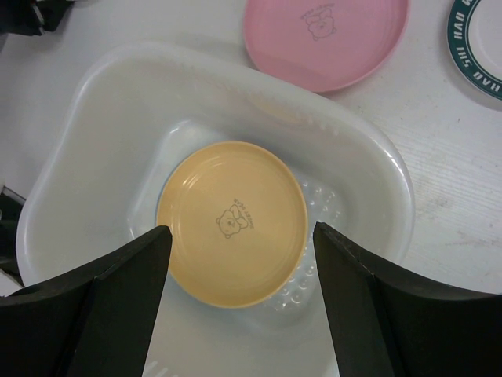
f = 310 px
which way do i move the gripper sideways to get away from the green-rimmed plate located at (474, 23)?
Left
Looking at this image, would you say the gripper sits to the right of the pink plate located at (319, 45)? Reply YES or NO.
NO
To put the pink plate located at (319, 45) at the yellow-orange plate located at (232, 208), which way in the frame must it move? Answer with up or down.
Down
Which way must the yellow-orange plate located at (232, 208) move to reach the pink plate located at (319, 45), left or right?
Right
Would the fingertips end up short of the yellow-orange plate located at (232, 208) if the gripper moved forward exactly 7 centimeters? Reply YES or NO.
YES
